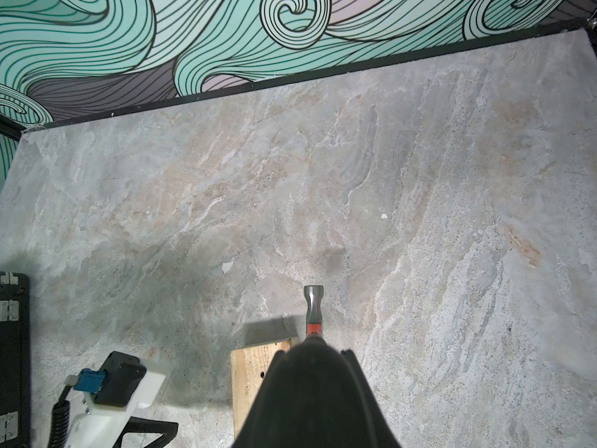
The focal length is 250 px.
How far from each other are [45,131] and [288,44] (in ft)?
1.929

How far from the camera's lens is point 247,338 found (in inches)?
14.06

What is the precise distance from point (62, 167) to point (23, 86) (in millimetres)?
170

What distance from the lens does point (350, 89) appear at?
430 millimetres

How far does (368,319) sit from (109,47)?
24.10 inches

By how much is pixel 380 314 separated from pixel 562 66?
437 millimetres

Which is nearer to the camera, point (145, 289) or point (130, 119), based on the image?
point (145, 289)

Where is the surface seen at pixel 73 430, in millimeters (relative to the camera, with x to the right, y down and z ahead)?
(-189, 162, 222)

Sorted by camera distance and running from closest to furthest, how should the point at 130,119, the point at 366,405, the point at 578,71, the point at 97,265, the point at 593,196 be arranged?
the point at 366,405 → the point at 593,196 → the point at 578,71 → the point at 97,265 → the point at 130,119

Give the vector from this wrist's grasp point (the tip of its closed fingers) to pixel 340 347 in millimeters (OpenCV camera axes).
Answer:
(50, 99, 229)

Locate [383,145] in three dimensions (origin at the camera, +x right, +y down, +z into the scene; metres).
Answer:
(0.134, -0.115, 0.387)

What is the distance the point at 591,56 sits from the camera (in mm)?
348

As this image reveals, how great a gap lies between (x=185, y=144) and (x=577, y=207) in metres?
0.609

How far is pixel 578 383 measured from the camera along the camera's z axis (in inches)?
10.25

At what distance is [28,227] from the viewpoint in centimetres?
52.2

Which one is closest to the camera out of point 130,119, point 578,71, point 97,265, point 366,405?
point 366,405

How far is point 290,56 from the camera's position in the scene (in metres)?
0.467

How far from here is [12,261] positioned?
0.506 meters

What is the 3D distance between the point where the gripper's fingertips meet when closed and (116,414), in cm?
23.6

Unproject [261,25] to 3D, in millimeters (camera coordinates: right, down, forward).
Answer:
(-61, -308, 419)

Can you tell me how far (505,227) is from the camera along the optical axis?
316mm

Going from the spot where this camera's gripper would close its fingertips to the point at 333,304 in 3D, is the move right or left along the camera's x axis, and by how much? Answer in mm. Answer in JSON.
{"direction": "right", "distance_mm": 43}

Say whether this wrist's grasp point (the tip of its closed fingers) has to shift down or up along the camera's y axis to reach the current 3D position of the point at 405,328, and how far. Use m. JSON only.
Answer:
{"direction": "down", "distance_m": 0.074}

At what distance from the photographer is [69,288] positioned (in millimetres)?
455

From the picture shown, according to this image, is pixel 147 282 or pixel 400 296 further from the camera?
pixel 147 282

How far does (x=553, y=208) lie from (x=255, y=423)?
16.56 inches

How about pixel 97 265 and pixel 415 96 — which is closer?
pixel 415 96
